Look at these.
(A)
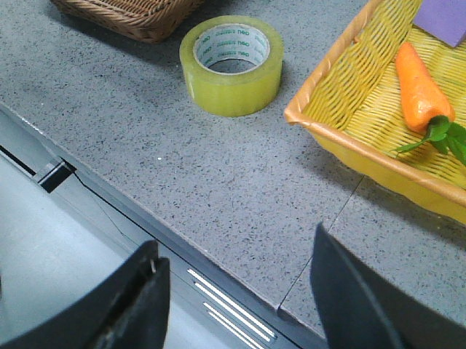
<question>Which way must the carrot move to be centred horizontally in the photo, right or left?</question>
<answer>left</answer>
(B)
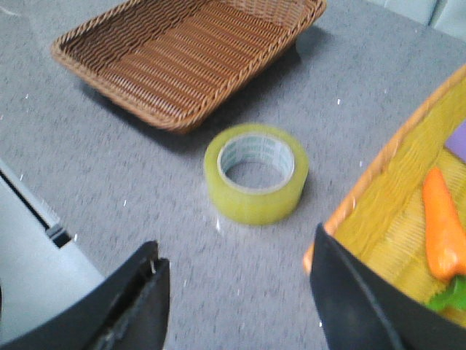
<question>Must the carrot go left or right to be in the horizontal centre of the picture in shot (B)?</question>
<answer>left</answer>
